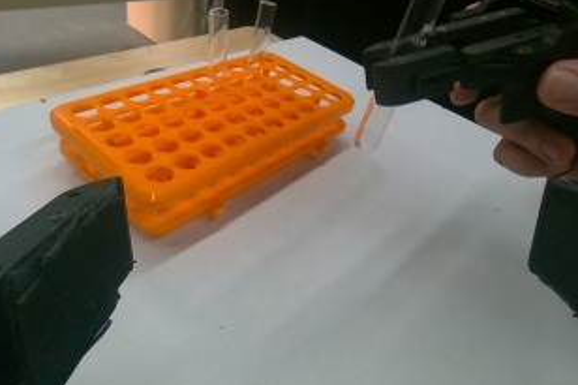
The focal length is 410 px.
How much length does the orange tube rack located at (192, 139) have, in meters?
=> 0.240
